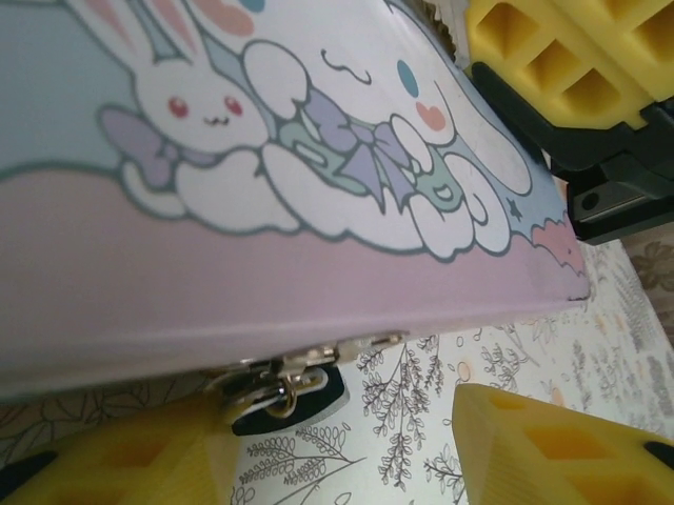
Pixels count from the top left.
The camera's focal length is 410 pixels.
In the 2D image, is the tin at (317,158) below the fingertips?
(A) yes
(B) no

(B)

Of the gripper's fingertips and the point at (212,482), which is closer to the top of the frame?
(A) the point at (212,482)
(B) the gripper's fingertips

(B)

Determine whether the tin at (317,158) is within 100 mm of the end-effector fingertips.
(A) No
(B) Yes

(B)

